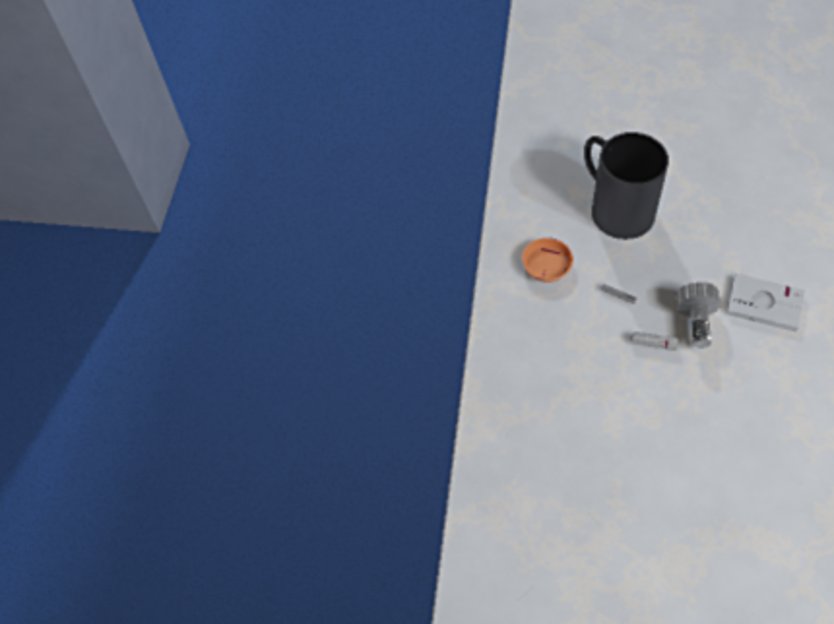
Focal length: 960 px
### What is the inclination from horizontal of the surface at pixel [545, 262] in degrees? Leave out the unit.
0

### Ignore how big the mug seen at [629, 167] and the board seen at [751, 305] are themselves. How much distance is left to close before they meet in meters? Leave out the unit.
0.114

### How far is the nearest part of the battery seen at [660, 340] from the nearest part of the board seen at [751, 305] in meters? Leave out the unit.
0.070

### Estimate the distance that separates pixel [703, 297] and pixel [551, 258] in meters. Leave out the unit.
0.184

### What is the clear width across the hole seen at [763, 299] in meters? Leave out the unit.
0.026

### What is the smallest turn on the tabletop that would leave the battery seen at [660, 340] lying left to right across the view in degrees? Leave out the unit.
13

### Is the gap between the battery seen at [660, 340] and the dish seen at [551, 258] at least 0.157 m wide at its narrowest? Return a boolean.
False

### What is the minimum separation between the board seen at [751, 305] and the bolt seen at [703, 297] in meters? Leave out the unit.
0.014

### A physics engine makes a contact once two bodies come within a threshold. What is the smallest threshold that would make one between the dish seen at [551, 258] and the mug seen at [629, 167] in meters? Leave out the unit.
0.052

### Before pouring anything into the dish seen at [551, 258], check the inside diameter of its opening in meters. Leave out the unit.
0.055

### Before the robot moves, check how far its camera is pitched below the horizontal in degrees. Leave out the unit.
59

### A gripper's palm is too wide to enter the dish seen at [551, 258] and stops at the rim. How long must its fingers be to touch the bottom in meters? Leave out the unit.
0.011

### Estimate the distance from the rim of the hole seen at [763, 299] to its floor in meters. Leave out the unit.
0.005

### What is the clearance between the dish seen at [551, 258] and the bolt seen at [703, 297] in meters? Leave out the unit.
0.122

